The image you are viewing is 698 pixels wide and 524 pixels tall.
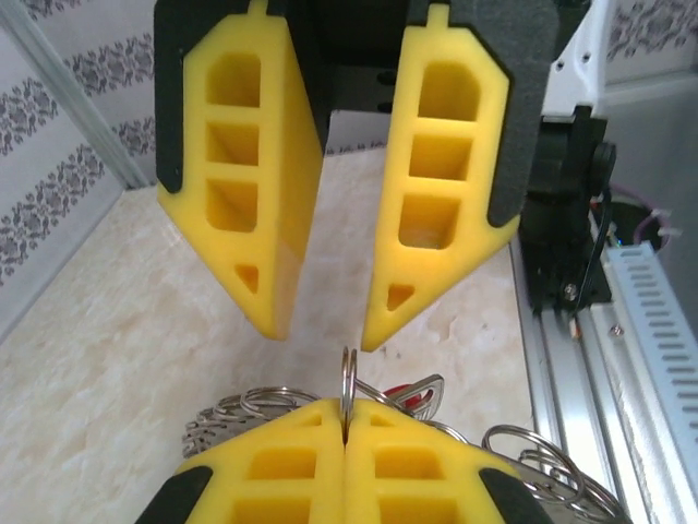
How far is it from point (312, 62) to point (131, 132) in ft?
2.881

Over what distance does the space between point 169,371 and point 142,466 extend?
4.16 inches

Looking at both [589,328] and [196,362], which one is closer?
[589,328]

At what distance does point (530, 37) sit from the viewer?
0.075m

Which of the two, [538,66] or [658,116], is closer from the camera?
[538,66]

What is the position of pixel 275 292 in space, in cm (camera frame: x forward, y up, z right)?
(8.7, -0.5, -1.3)

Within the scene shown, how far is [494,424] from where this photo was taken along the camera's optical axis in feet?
1.126

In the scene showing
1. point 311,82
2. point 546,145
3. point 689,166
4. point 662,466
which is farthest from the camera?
point 689,166

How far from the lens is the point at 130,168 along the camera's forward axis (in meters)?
0.902

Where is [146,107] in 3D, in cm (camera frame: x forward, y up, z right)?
(80.3, 29.8, -36.8)

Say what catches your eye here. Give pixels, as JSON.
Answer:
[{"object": "keyring", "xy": [349, 371]}]

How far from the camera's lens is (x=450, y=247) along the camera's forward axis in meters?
0.080

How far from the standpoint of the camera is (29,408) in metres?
0.509

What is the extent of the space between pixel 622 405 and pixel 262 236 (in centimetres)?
35.2

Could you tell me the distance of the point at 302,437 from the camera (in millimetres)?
74

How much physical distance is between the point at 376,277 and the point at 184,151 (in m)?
0.044

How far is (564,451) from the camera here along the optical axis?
31.4 centimetres

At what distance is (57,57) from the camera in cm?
75.2
